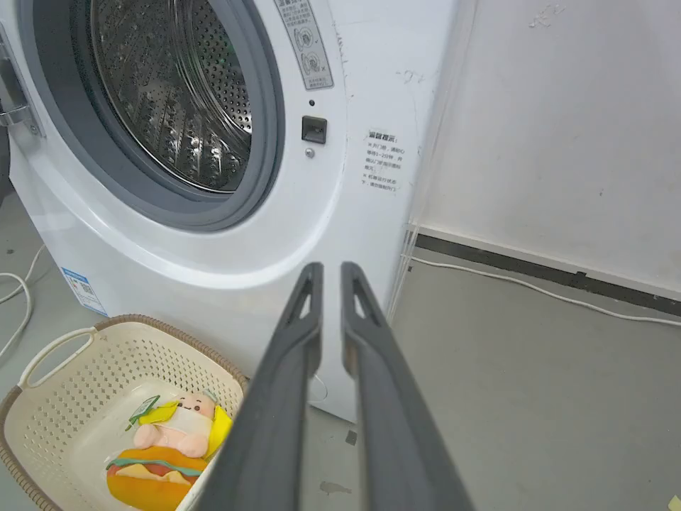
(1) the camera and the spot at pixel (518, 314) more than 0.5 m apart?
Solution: Yep.
